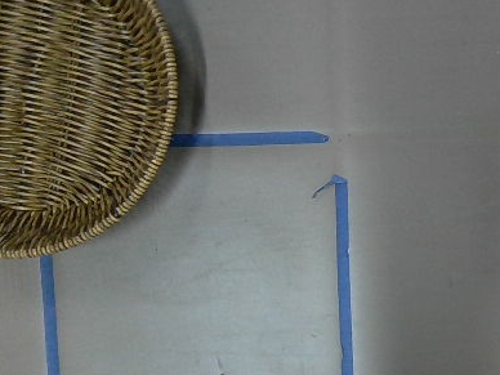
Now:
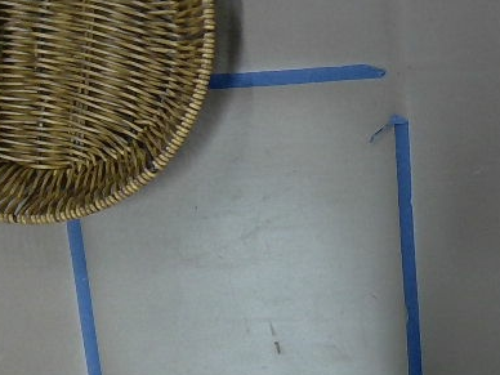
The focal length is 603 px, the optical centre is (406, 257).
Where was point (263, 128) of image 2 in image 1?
[219, 182]
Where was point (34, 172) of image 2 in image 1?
[13, 212]
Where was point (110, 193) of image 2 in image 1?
[78, 234]
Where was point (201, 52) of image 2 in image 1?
[165, 116]
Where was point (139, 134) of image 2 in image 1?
[109, 183]
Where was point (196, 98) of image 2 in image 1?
[158, 155]
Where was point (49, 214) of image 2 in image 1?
[23, 250]
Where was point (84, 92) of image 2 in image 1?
[63, 145]
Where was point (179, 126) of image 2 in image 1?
[142, 179]
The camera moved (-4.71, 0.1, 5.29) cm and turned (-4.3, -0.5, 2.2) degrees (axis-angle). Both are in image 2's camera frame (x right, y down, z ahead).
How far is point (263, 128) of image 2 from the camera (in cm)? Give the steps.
In image 1: (219, 182)
Lens distortion: small
Corrected for the turn = (219, 182) rotated by (4.3, 0.5, -2.2) degrees = (219, 143)
Shift in x = 219 − 263 = -44 px
Pixels from centre = 219 − 406 = -187 px
Depth = (focal length × move right − pixels from centre × move ahead) / shift = (603 × (-4.71) − (-187) × 5.29) / (-44) = (-2840.13 − (-989.23)) / (-44) = -1850.9 / (-44) = 42.1 cm
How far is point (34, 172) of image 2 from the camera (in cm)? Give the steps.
In image 1: (13, 212)
Lens distortion: small
Corrected for the turn = (13, 212) rotated by (4.3, 0.5, -2.2) degrees = (15, 182)
Shift in x = 15 − 34 = -19 px
Pixels from centre = 15 − 406 = -391 px
Depth = (focal length × move right − pixels from centre × move ahead) / shift = (603 × (-4.71) − (-391) × 5.29) / (-19) = (-2840.13 − (-2068.39)) / (-19) = -771.74 / (-19) = 40.6 cm
